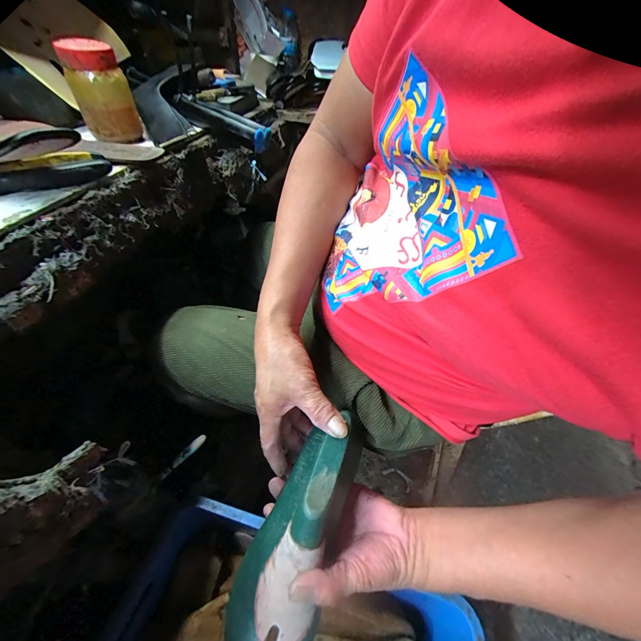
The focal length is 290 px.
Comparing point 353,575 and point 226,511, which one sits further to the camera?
point 226,511

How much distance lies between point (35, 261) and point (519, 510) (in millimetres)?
532

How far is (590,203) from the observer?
12.7 centimetres

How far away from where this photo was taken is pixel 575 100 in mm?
127

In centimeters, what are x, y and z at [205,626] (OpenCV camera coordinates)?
(-17.9, 47.8, 45.9)

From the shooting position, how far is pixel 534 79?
0.141m

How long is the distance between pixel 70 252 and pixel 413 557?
1.547 feet

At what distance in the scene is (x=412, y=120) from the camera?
0.719 feet

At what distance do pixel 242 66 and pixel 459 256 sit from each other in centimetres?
113.0

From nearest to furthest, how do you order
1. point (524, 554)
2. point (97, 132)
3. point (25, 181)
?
point (524, 554) < point (25, 181) < point (97, 132)

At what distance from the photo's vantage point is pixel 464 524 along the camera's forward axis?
11.26 inches

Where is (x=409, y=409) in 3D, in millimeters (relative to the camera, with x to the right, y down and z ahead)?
(106, 105, 348)

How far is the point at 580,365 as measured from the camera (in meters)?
0.146

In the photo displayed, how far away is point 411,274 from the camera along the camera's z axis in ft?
0.811

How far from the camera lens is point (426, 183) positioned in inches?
9.35

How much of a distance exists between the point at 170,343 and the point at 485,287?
39.8 centimetres

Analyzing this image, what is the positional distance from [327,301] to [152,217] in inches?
11.11

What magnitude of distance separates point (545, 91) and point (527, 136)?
0.019m

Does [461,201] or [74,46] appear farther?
[74,46]

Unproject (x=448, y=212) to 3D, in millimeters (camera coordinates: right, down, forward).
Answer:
(92, -78, 212)

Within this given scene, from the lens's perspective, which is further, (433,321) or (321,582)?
(321,582)

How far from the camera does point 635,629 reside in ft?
0.691

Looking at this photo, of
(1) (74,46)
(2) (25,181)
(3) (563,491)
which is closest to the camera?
(2) (25,181)
